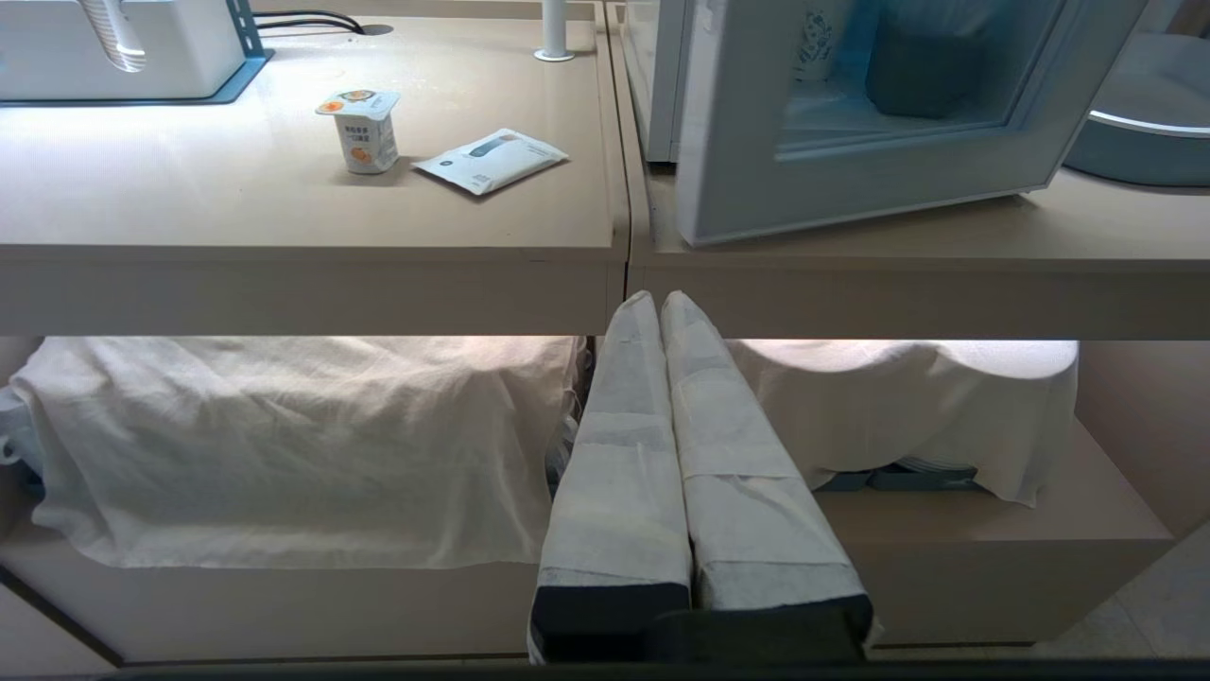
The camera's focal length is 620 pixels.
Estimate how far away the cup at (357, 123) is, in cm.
56.1
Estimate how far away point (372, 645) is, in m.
1.014
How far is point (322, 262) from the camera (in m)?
0.500
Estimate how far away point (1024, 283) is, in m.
0.538
